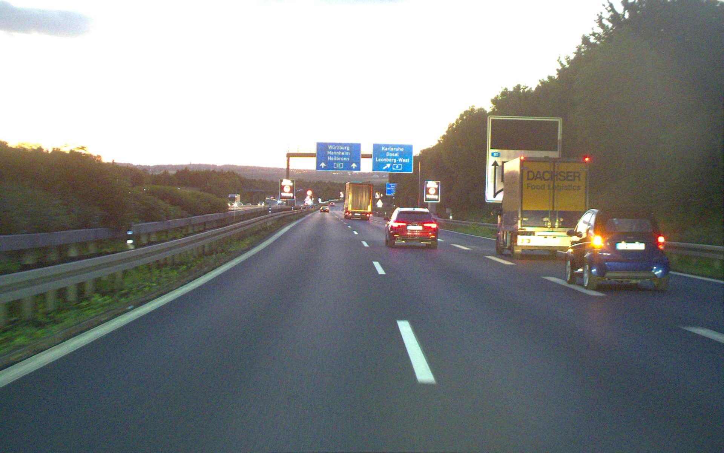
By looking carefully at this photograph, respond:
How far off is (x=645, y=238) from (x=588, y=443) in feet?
49.1

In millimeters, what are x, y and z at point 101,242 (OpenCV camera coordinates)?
(-3984, 311, 19924)

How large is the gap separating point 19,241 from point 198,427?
22.8ft

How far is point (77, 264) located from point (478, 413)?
37.4 ft

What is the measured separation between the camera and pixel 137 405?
394 inches

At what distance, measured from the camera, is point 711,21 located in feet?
231

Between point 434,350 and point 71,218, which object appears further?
point 71,218

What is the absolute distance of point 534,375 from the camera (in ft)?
39.7

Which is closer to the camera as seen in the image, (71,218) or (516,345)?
(516,345)

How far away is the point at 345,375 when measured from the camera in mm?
11835

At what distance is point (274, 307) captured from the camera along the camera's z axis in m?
19.6

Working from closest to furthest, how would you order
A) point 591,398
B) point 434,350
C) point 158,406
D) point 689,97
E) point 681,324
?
point 158,406
point 591,398
point 434,350
point 681,324
point 689,97

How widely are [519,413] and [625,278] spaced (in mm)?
13712

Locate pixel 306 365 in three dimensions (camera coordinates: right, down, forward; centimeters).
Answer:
(-52, 139, 1254)

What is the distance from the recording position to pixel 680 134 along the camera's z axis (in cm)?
5636

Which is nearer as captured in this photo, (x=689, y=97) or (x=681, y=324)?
(x=681, y=324)

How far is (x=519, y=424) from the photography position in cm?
926

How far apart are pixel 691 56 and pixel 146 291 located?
171ft

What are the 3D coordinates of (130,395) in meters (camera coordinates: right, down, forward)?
(-1.88, 1.41, 10.61)

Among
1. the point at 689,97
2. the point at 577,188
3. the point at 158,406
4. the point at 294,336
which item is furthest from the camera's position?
the point at 689,97

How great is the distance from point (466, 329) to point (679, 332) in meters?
2.65

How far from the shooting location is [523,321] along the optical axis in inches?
691

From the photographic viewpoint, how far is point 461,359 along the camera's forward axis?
13.3 meters
